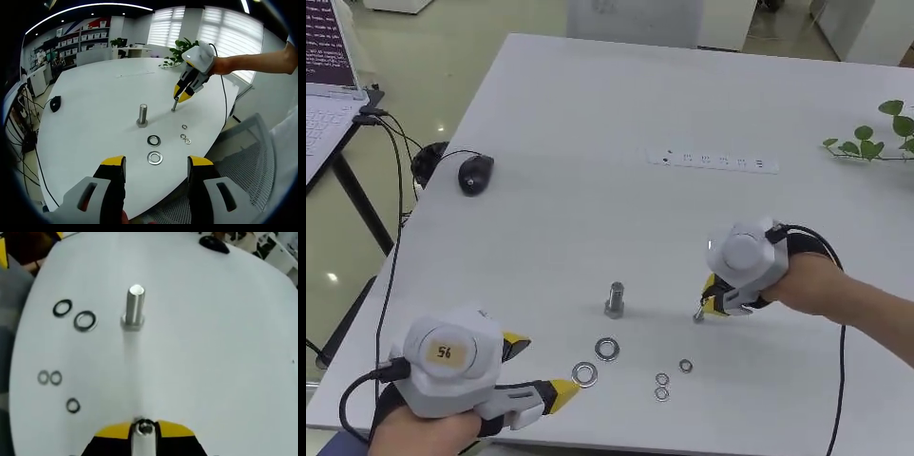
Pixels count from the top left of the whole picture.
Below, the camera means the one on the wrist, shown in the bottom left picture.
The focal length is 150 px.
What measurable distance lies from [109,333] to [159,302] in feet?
0.306

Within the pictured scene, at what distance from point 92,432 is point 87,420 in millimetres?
16

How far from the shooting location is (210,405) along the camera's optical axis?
17.9 centimetres

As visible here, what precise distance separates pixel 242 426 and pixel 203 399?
0.087m

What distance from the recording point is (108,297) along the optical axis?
22.5cm

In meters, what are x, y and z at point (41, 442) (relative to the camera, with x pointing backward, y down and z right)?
(-0.122, 0.122, -0.134)

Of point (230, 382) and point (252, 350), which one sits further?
point (252, 350)

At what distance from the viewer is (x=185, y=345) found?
0.211 metres

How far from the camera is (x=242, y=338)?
0.239 metres

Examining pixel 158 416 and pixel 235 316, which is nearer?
pixel 158 416

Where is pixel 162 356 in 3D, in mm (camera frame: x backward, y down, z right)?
(-198, 16, 18)

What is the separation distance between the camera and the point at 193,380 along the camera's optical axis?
0.190 meters

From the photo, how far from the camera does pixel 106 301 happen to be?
221mm

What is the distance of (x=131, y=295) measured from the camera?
0.503 ft

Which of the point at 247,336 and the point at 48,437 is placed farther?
the point at 247,336

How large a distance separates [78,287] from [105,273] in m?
0.056

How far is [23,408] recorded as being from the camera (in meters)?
0.135
